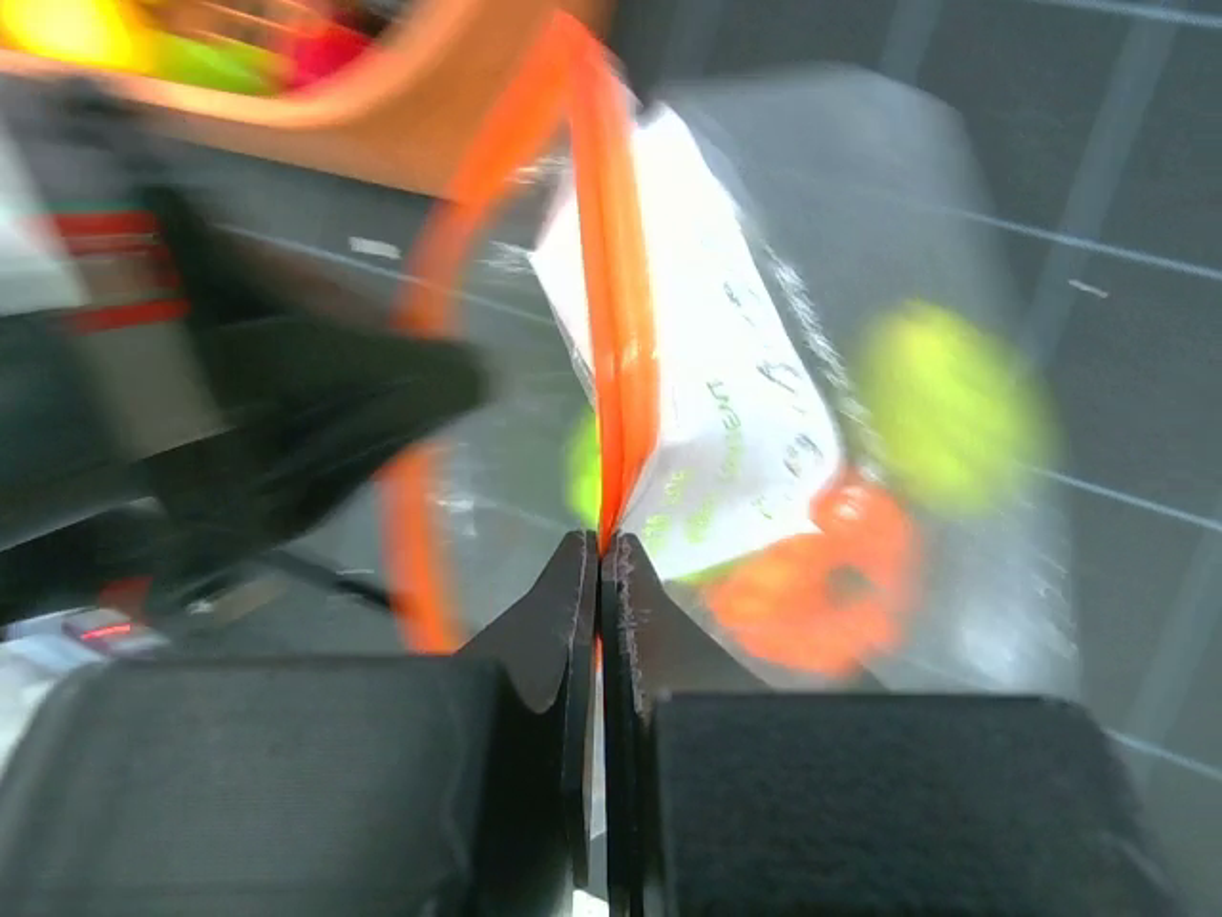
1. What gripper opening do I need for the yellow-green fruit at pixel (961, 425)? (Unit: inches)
around 2.9 in
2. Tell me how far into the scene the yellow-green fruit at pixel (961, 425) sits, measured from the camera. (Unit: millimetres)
around 365 mm
